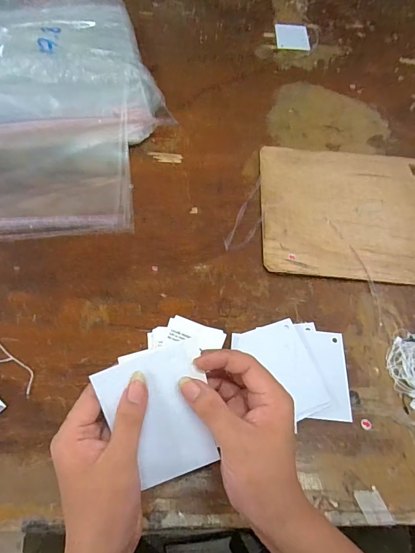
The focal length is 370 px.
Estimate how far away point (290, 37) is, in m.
0.81
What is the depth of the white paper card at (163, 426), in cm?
28.5
